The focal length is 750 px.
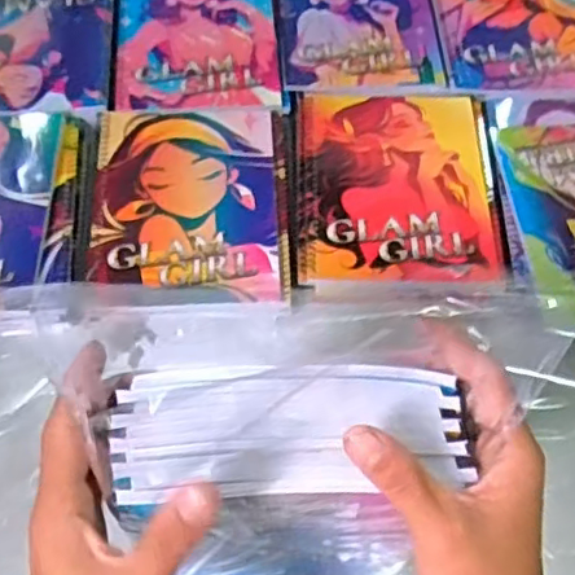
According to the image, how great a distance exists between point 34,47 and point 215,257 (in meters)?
0.291

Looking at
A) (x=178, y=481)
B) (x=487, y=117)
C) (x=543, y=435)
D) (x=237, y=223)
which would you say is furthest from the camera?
(x=487, y=117)

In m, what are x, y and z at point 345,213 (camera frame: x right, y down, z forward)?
(0.046, -0.059, 0.602)

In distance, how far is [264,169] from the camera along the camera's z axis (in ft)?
2.057

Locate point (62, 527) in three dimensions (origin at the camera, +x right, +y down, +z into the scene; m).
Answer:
(-0.090, 0.097, 0.297)

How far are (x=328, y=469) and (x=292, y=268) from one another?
0.931 feet

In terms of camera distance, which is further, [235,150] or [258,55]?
[258,55]

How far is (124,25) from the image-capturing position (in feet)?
2.341

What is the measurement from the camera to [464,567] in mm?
292

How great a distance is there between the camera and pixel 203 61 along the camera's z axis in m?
0.694

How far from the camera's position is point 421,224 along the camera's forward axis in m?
0.598

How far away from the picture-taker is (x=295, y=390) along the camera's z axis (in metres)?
0.331

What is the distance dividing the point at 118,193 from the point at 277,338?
176 mm

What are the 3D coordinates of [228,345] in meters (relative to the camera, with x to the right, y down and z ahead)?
(-0.045, 0.044, 0.569)

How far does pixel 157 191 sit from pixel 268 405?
0.324 meters

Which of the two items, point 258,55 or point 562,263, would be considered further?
point 258,55

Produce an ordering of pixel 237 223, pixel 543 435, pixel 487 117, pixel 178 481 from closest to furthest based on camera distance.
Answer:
pixel 178 481, pixel 543 435, pixel 237 223, pixel 487 117

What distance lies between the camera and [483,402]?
0.324m

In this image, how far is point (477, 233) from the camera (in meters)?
0.592

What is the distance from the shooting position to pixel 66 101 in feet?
2.169

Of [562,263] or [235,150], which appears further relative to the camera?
[235,150]

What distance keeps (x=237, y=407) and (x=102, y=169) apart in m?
0.351

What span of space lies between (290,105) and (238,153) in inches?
3.02
